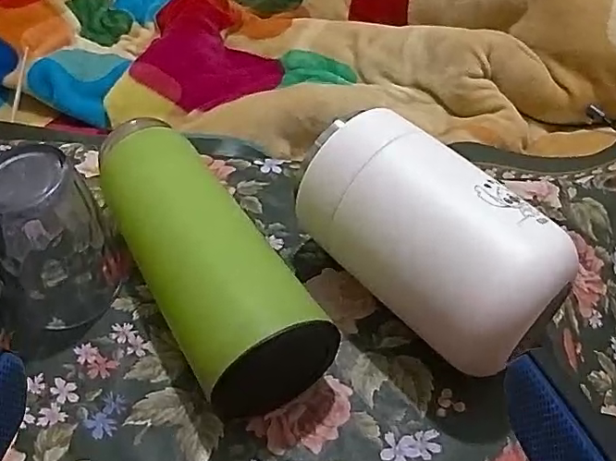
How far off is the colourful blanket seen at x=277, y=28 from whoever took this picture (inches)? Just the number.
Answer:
27.3
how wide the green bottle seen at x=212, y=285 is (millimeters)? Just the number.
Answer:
59
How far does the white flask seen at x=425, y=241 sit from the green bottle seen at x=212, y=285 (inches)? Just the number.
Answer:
3.7
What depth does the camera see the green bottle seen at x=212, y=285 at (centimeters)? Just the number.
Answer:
24.1
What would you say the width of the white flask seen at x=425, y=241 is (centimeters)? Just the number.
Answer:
7.7
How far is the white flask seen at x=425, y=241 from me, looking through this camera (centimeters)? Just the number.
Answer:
23.8
